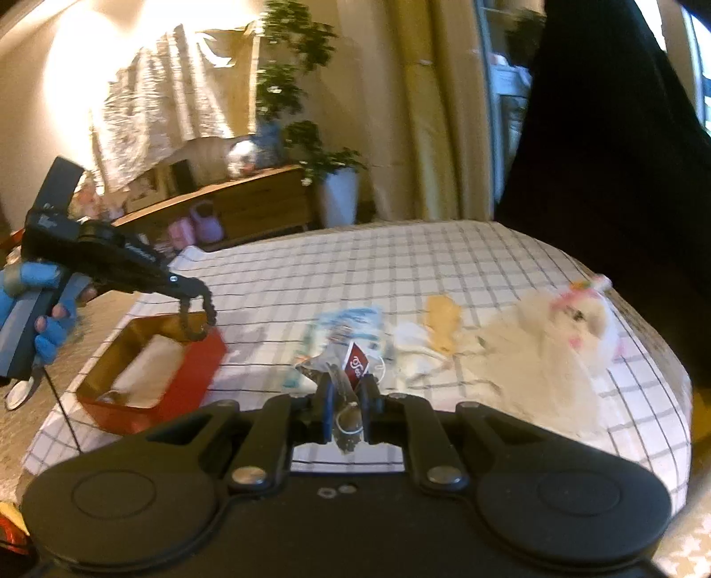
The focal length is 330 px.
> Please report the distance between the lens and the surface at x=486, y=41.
roughly 1.08 m
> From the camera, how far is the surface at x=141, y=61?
roughly 1.17 m
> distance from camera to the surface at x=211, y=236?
roughly 1.64 m
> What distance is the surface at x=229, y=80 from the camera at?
roughly 1.43 m
